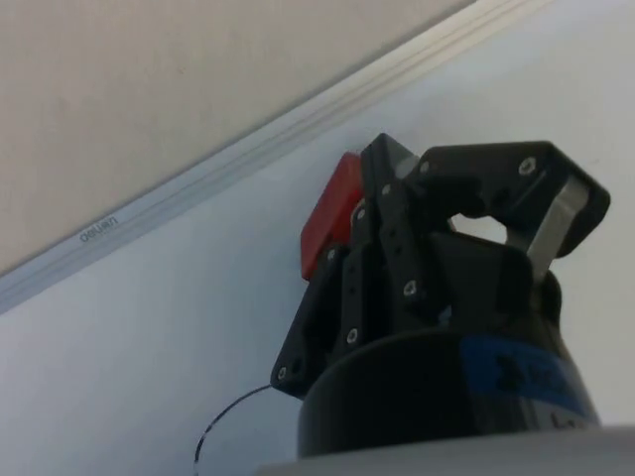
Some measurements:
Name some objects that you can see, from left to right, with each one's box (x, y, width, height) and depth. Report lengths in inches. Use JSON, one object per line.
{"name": "whiteboard", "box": [0, 0, 635, 476], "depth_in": 13.6}
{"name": "whiteboard", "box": [0, 0, 553, 314], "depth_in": 10.4}

